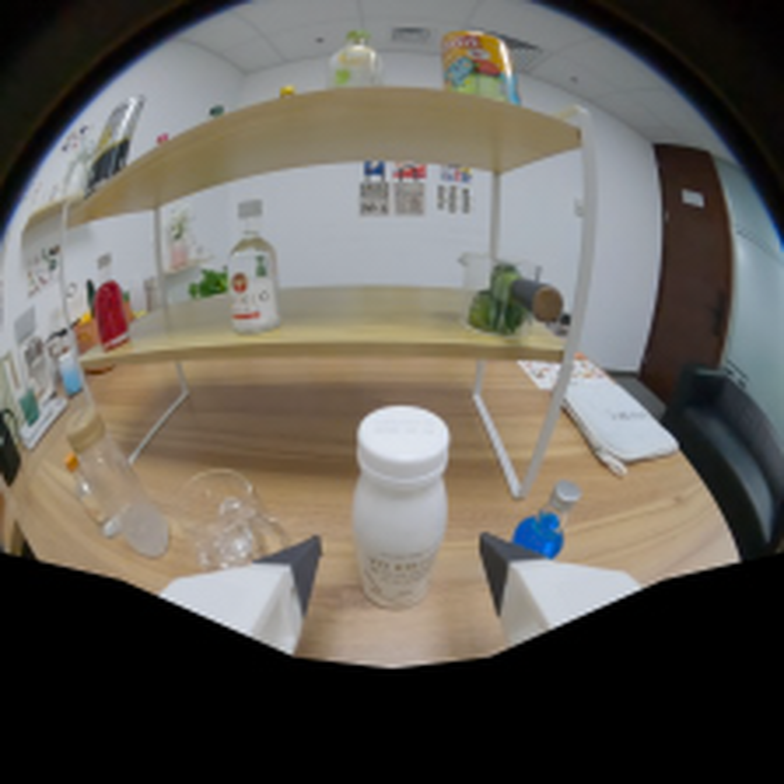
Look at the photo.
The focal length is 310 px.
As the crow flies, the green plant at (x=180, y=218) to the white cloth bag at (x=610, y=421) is 1.70 meters.
